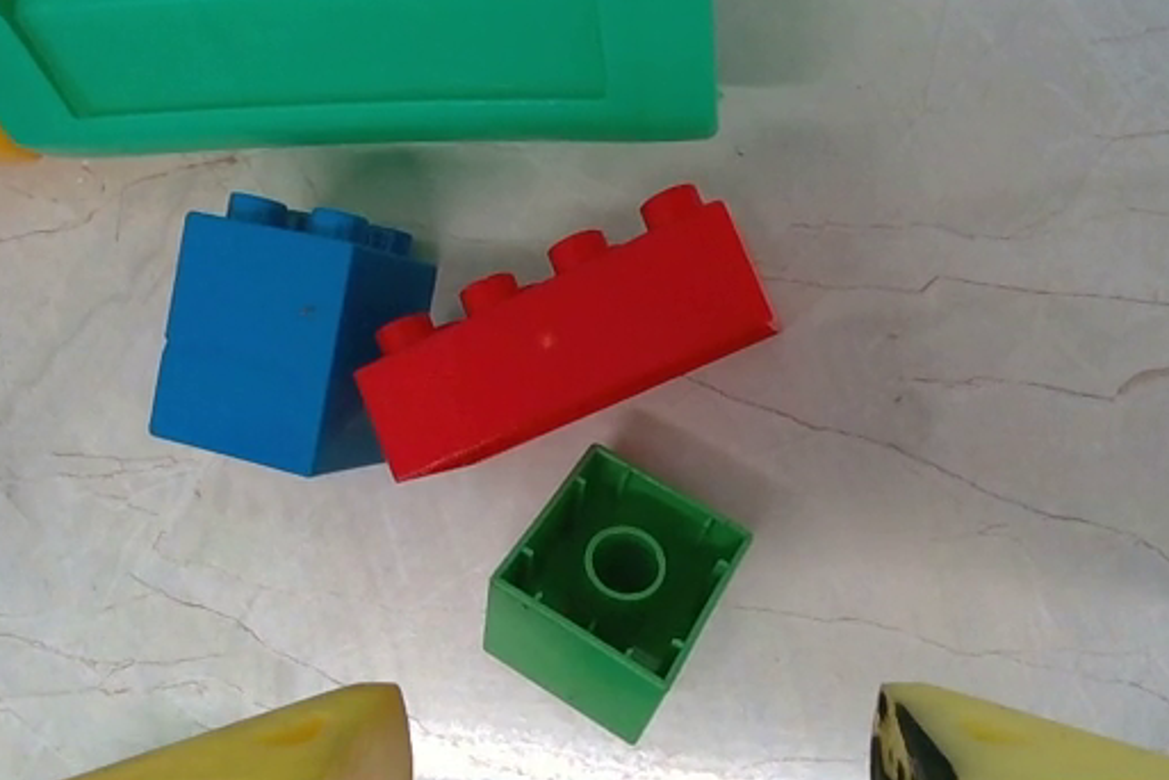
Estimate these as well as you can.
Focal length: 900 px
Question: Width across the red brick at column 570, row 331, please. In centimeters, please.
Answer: 2.1 cm.

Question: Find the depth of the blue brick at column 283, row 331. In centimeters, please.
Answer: 14.3 cm.

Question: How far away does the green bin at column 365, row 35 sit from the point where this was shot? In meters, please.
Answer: 0.129 m.

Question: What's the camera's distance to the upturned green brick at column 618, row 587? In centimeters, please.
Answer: 15.2 cm.

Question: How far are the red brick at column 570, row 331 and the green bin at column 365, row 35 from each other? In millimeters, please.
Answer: 52 mm.

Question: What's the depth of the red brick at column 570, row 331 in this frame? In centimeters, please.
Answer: 13.2 cm.

